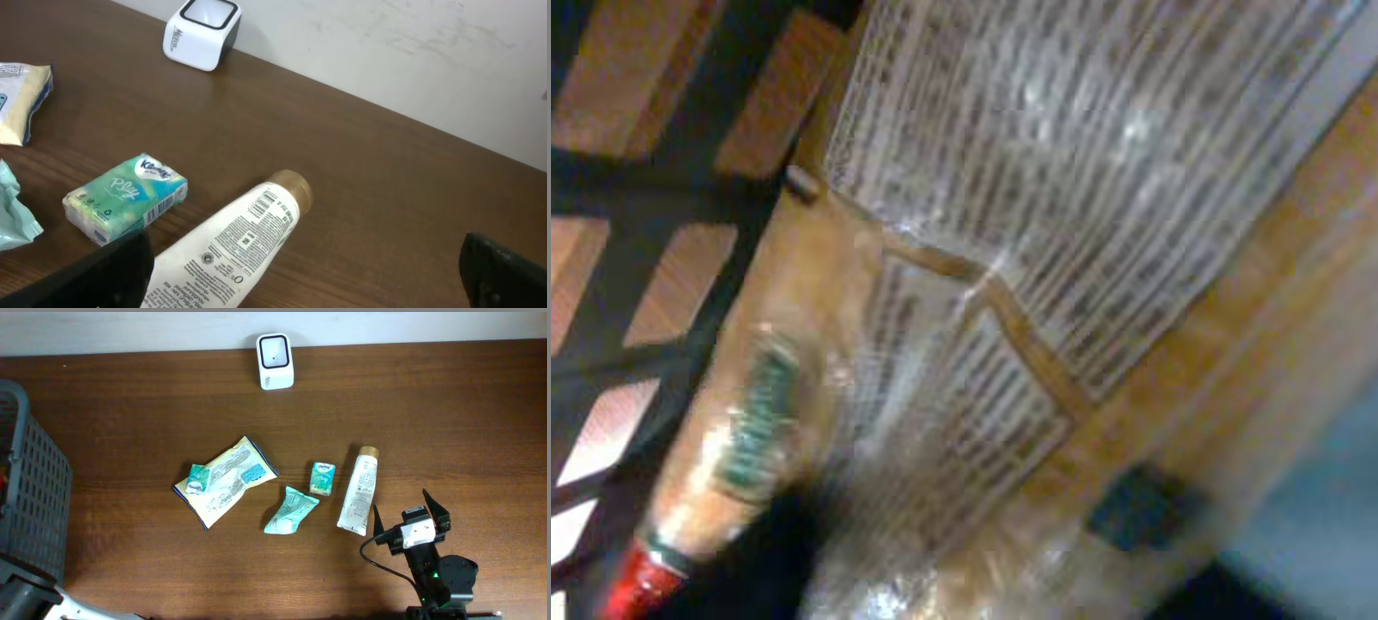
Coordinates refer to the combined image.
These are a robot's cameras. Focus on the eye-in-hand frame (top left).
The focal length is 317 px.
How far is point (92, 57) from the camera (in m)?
0.437
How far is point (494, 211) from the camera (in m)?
0.440
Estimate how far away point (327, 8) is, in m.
0.554
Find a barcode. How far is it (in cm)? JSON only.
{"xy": [263, 208], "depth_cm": 25.2}
